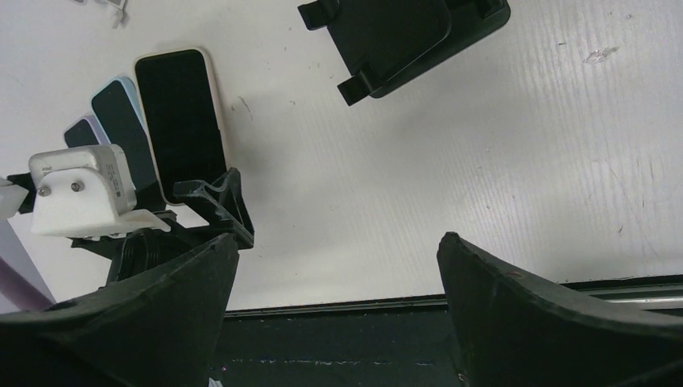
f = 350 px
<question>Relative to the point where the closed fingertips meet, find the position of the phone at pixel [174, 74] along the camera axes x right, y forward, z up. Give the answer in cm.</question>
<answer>(-17.2, 20.8, 14.4)</answer>
